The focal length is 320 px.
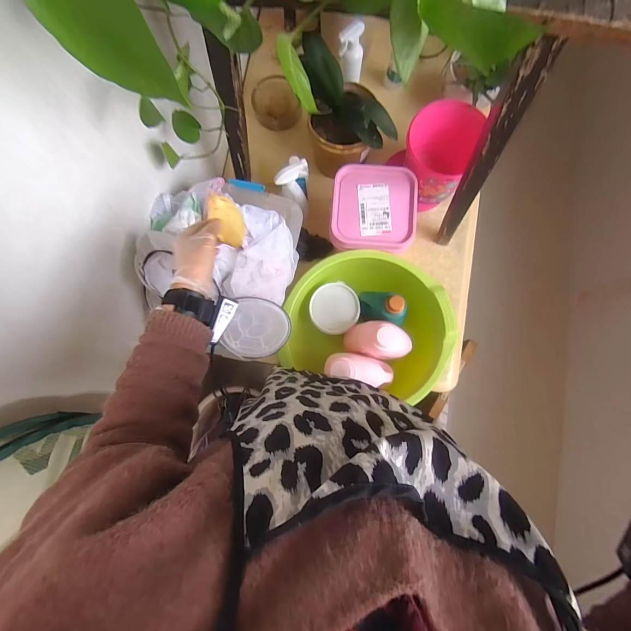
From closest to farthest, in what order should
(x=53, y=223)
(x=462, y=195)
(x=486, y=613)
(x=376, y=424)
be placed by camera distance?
(x=486, y=613), (x=376, y=424), (x=53, y=223), (x=462, y=195)

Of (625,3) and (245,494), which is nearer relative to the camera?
(245,494)

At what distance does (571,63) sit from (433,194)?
110.1cm

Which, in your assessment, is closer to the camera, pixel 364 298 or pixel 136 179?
pixel 136 179

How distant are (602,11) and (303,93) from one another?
315 mm

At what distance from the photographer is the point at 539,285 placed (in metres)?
1.684

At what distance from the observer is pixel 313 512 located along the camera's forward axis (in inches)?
7.32

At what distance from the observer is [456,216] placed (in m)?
0.819

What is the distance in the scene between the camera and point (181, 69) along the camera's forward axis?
1.669 feet

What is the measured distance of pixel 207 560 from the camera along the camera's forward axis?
0.538 feet

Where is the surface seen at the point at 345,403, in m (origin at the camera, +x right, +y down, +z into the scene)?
(0.032, 0.094, 0.344)

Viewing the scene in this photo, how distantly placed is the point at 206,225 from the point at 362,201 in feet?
1.456

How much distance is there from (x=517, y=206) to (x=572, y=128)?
40.8 cm

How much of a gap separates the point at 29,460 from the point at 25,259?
280 millimetres

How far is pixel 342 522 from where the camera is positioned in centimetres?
19.8

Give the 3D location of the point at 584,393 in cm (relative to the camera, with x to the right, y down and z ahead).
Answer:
(106.2, 30.9, 126.8)

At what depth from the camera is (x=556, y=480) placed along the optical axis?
4.391 ft

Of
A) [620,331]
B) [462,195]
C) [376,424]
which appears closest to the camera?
[376,424]

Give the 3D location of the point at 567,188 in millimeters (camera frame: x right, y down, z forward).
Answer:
(1203, -609, 1532)

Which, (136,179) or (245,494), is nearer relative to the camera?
(245,494)

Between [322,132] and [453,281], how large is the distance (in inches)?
22.29

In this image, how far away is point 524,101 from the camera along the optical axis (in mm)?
509

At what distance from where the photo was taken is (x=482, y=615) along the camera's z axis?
0.176 meters
